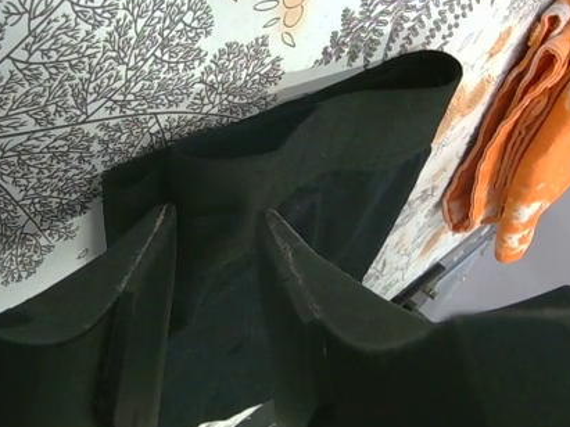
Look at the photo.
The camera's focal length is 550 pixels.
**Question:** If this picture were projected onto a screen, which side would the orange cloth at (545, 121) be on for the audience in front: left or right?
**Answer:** right

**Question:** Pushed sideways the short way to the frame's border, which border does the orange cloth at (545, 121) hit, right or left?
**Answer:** right

